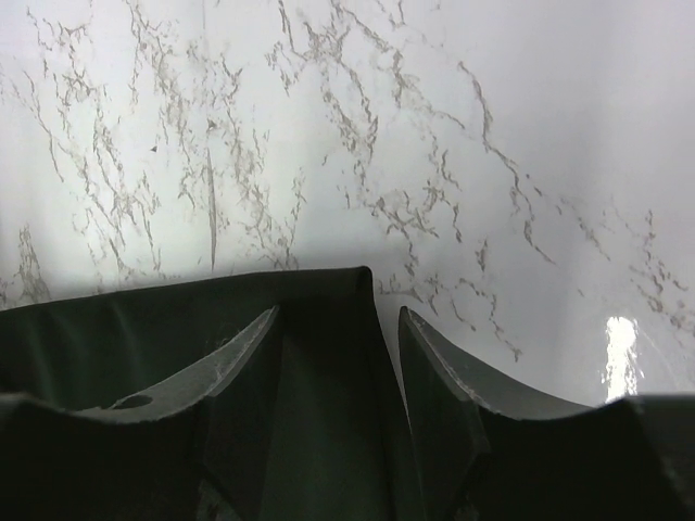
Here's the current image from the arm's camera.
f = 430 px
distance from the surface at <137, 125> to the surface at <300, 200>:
10.1 centimetres
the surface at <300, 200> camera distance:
16.8 centimetres
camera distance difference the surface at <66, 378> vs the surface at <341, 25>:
6.3 centimetres
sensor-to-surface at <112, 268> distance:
22.4 centimetres
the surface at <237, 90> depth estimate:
17.7 centimetres
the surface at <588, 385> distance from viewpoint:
12.9 centimetres
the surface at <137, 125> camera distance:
20.5 centimetres
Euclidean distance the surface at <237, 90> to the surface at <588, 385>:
17.0 centimetres
